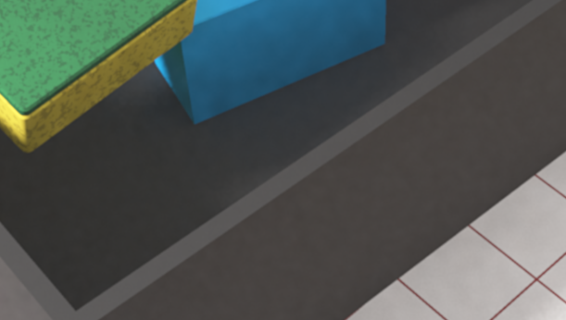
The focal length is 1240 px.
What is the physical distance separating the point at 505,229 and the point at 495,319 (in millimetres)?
49

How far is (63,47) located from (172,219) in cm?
11.3

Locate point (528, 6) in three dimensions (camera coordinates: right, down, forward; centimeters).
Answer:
(9.9, -6.2, 49.6)

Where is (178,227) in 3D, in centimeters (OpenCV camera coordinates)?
(-4.9, 3.1, 58.1)

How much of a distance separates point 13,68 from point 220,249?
12.5 centimetres

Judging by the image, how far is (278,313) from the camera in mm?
502

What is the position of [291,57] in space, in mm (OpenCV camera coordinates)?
(4, -51, 618)

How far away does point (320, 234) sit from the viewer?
48.4 cm

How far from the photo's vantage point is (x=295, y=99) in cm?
62.6

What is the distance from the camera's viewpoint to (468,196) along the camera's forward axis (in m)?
0.556

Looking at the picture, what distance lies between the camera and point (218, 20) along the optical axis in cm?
57.3

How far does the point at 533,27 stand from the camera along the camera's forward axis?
0.496 m

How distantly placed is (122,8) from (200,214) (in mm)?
114

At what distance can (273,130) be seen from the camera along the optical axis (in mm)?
614

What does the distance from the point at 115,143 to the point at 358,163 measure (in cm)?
18.3

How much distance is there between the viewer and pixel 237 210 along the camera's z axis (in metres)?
0.441

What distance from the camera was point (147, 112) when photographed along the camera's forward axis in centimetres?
62.6
